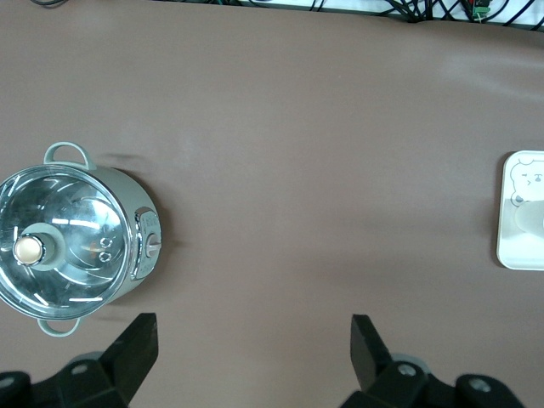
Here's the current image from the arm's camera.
Prompt: 0.9 m: is the spot at (x=59, y=166) farther than that from the camera? Return a boolean.
Response: False

Prompt: 1 m: is the spot at (x=66, y=246) farther than that from the camera? Return a boolean.
Response: False

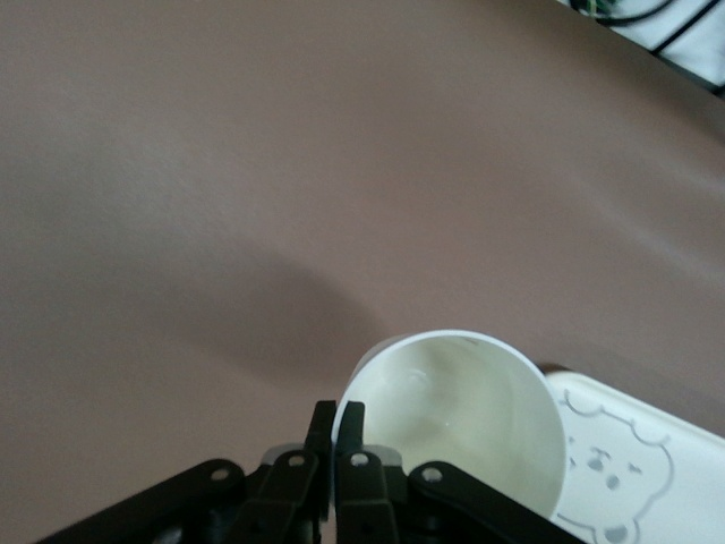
Prompt: 0.7 m: is the spot at (x=462, y=152) farther than that from the camera? Return a boolean.
Response: False

Prompt: 0.4 m: is the spot at (x=138, y=281) farther than that from the camera? Return a boolean.
Response: False

